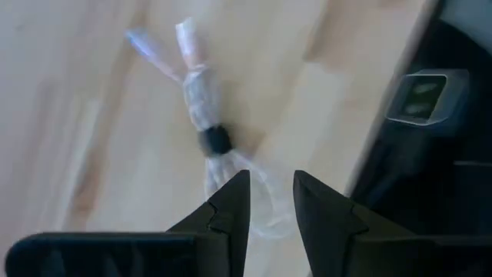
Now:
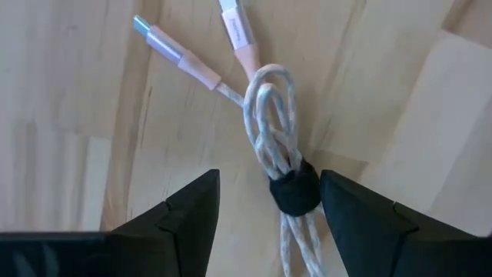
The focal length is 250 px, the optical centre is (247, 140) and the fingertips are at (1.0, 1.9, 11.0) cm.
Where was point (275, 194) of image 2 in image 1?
[201, 143]
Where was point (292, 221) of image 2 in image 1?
[212, 163]
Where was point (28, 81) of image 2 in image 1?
[56, 57]
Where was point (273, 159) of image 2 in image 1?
[201, 119]
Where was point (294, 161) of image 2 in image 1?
[214, 123]
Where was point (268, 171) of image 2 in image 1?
[197, 127]
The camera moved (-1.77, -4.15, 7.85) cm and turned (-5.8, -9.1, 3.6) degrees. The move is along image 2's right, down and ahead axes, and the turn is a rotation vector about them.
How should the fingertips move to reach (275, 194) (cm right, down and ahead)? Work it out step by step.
Match in image 1: (201, 143)
Lens distortion: small
With the camera's turn undone = (201, 143) rotated by (5.8, 9.1, -3.6) degrees = (241, 119)
Parallax in y = 119 − 194 = -75 px
Pixels from centre = 119 − 140 = -21 px
Depth = (focal length × move down − pixels from centre × move ahead) / parallax = (250 × (-4.15) − (-21) × 7.85) / (-75) = (-1037.5 − (-164.85)) / (-75) = -872.65 / (-75) = 11.6 cm
Right of the camera = (x − centre x) × depth / focal length = (275 − 247) × 11.6 / 250 = 1.3 cm
Down from the camera = (y − centre y) × depth / focal length = (194 − 140) × 11.6 / 250 = 2.5 cm
From the fingertips = (right, down, depth) − fingertips = (1.3, 2.5, 11.6) − (1.0, 1.9, 11.0) = (0.3, 0.6, 0.6) cm
Is that point where the fingertips would close? yes
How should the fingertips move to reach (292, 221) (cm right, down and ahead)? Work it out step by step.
Match in image 1: (212, 163)
Lens distortion: small
With the camera's turn undone = (212, 163) rotated by (5.8, 9.1, -3.6) degrees = (253, 138)
Parallax in y = 138 − 221 = -83 px
Pixels from centre = 138 − 140 = -2 px
Depth = (focal length × move down − pixels from centre × move ahead) / parallax = (250 × (-4.15) − (-2) × 7.85) / (-83) = (-1037.5 − (-15.7)) / (-83) = -1021.8 / (-83) = 12.3 cm
Right of the camera = (x − centre x) × depth / focal length = (292 − 247) × 12.3 / 250 = 2.2 cm
Down from the camera = (y − centre y) × depth / focal length = (221 − 140) × 12.3 / 250 = 4.0 cm
From the fingertips = (right, down, depth) − fingertips = (2.2, 4.0, 12.3) − (1.0, 1.9, 11.0) = (1.2, 2.1, 1.3) cm
Is that point where the fingertips would close? no
